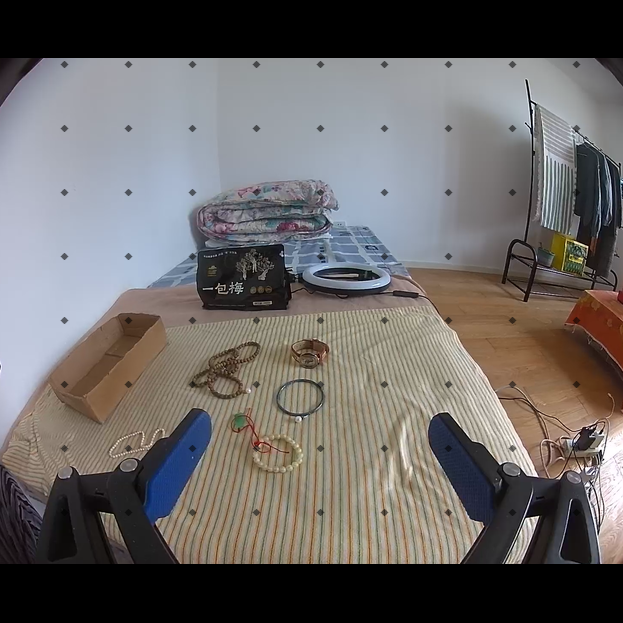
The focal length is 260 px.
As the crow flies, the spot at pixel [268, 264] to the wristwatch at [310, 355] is 278 millimetres.
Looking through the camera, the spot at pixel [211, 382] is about 399 millimetres away.
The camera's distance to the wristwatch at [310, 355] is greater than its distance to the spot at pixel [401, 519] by 226 millimetres.
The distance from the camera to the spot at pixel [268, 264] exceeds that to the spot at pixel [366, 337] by 111 millimetres.
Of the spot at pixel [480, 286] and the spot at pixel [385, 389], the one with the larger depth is the spot at pixel [480, 286].
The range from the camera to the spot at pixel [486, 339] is 1034 millimetres.
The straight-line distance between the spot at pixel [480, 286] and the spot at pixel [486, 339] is 716 millimetres.
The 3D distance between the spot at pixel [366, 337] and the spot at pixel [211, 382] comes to 293 millimetres.
